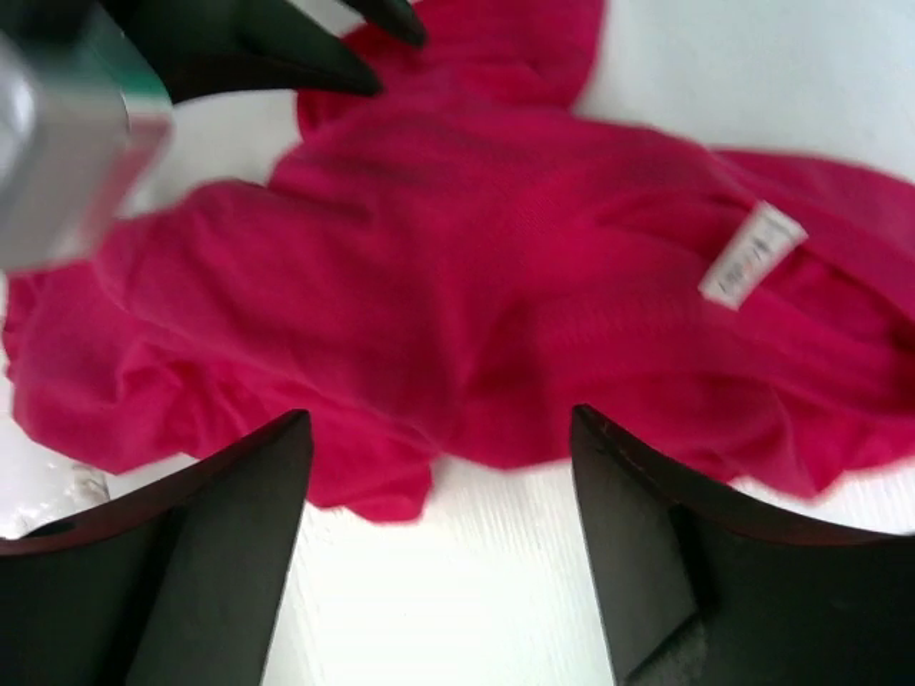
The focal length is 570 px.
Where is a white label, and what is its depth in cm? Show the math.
Pixel: (769, 235)
Opposite edges: (708, 298), (787, 216)
Size in pixels = √((787 - 708)² + (298 - 216)²) = 114 px
True size ≈ 3.7 cm
Depth = focal length · true size / size in pixels = 570 · 3.7 / 114 = 18.5 cm
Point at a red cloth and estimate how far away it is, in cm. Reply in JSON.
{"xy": [472, 260], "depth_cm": 18.7}
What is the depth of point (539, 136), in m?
0.197
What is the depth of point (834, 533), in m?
0.066
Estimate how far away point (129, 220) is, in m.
0.199
